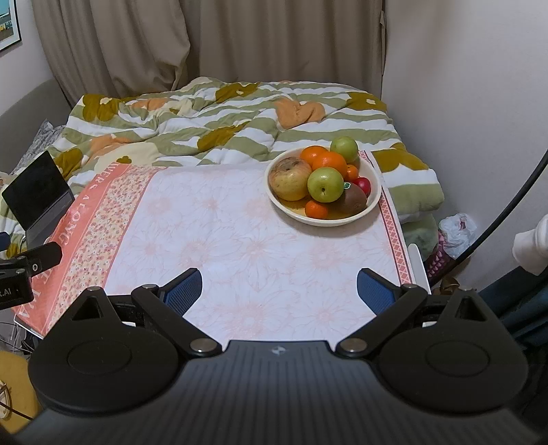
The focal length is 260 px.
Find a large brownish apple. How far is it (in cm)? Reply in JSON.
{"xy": [288, 178], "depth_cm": 39.1}
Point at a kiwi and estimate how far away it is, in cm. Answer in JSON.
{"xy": [352, 201], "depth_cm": 38.6}
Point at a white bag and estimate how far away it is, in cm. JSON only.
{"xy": [459, 230], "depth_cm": 68.8}
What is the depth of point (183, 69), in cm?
125.7
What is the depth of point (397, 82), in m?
1.10
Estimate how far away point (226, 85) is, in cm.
131.1
